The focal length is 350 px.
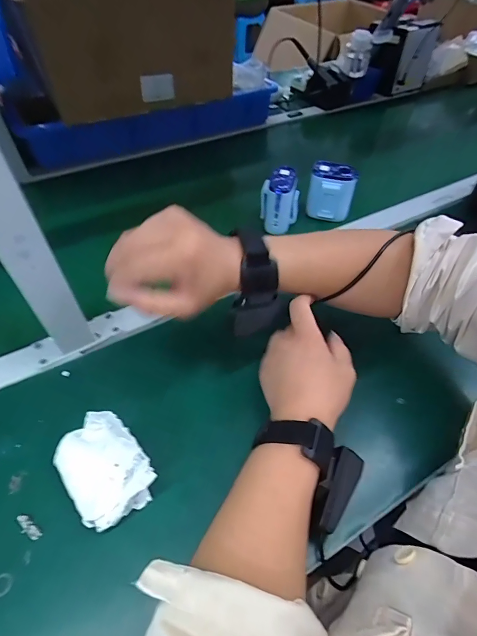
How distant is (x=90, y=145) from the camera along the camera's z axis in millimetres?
704

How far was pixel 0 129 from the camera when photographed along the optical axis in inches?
23.17

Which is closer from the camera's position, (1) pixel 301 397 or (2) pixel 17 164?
(1) pixel 301 397

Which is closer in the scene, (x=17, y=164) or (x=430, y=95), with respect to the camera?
(x=17, y=164)

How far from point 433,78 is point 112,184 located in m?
0.95

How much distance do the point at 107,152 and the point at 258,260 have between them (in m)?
0.58

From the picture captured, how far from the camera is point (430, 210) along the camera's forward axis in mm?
621

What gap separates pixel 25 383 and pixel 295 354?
0.966ft

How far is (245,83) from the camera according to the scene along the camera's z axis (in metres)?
0.78

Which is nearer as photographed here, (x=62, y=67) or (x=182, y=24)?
(x=62, y=67)

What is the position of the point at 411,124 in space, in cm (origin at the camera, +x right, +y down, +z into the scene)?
(49.1, -55.1, 100.4)

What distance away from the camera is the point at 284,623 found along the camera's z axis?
0.21 metres

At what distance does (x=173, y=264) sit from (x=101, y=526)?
21.9 centimetres

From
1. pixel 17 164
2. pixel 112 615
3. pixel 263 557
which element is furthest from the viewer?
pixel 17 164

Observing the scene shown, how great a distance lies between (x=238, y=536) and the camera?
239 mm

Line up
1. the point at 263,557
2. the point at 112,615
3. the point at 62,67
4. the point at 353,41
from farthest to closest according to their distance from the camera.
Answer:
the point at 353,41 → the point at 62,67 → the point at 112,615 → the point at 263,557

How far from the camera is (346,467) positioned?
0.31m

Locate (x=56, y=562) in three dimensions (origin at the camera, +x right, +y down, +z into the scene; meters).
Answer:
(-0.146, 0.197, 0.284)

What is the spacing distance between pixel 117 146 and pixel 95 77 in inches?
5.22

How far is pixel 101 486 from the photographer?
0.987 ft

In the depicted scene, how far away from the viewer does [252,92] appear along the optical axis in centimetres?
78.5

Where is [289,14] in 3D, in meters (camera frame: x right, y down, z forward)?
(0.218, -1.307, 1.521)

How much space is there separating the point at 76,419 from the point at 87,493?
87mm
